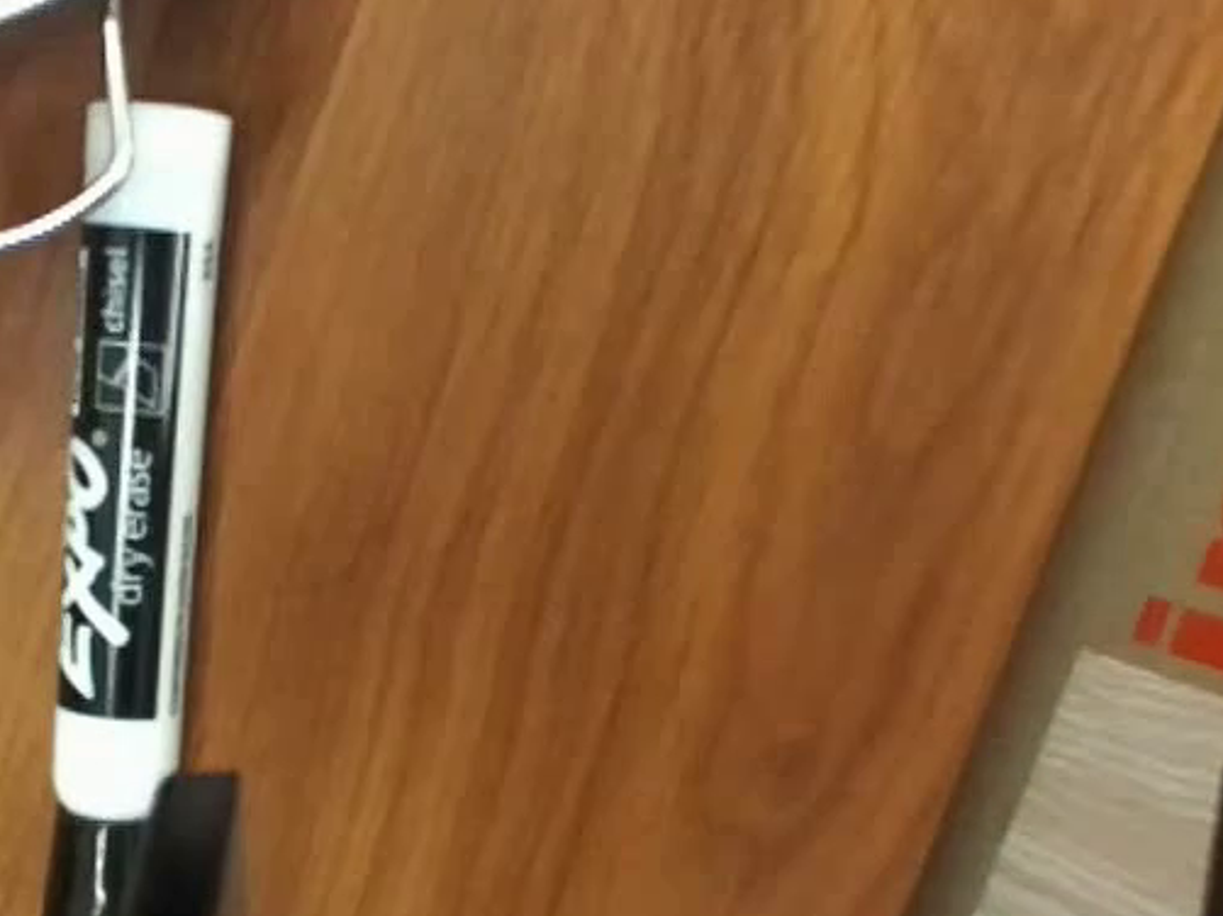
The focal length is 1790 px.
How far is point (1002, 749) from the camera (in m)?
0.272
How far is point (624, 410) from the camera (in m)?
0.249
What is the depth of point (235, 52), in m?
0.231
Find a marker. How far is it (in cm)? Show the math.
Position in the image: (127, 476)
Endpoints: (63, 516), (199, 528)
Apparent size = √((199 − 63)² + (528 − 516)²) = 137 px
True size ≈ 1.8 cm
Depth = focal length × true size ÷ apparent size = 1790 × 1.8 ÷ 137 = 23.5 cm
